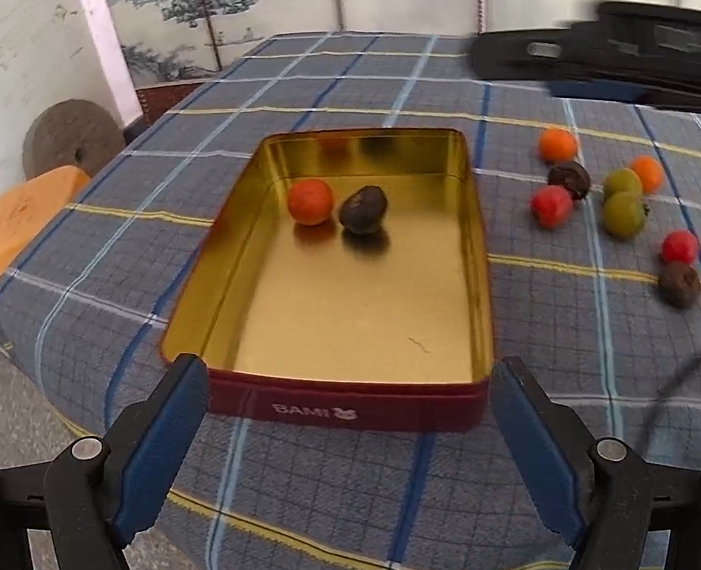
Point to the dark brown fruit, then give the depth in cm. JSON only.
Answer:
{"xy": [363, 210], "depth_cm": 31.8}

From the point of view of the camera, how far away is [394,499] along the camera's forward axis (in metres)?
0.21

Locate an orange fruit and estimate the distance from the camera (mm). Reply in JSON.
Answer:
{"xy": [558, 144], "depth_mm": 354}

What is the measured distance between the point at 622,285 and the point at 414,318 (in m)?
0.16

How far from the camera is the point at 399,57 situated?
0.60 metres

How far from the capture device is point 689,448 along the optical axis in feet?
0.60

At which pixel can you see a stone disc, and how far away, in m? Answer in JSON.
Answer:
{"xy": [70, 135], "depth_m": 1.350}

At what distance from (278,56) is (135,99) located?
133.3 cm

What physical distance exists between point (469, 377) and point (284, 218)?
203 mm

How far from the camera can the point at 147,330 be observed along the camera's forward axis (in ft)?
0.96

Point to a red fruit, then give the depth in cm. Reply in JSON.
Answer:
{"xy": [552, 206], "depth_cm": 30.1}

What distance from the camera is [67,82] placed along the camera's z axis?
1333 mm

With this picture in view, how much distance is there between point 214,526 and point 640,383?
0.867 ft

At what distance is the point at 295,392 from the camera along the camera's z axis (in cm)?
20.5

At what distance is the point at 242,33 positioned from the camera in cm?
128.7

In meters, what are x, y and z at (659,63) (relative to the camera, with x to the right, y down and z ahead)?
(0.088, -0.060, 0.087)

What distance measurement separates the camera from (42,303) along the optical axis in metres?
0.32

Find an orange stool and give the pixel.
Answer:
(25, 231)

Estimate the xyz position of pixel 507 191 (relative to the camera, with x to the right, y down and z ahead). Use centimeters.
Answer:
(13.7, -7.9, 35.4)

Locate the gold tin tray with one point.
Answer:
(476, 252)

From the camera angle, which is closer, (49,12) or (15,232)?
(15,232)

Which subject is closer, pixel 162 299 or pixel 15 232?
pixel 162 299

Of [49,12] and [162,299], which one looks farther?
[49,12]
